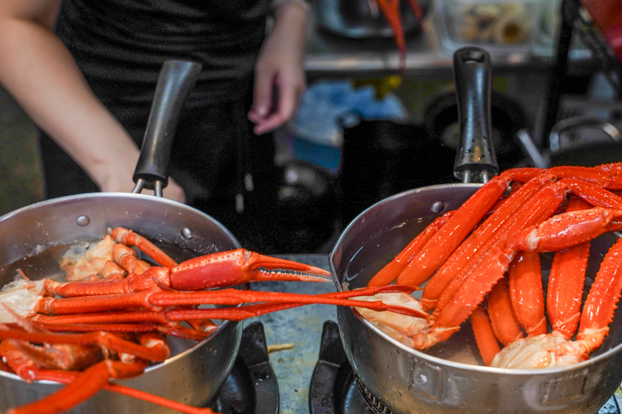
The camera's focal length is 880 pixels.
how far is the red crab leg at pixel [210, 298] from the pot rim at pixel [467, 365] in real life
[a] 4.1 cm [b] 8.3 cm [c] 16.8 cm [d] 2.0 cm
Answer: c
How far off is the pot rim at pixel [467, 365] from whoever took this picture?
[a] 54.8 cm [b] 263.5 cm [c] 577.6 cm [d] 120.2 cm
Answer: a
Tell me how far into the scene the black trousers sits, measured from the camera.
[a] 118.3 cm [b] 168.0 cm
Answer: a
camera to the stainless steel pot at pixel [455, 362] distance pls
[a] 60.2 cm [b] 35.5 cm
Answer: a
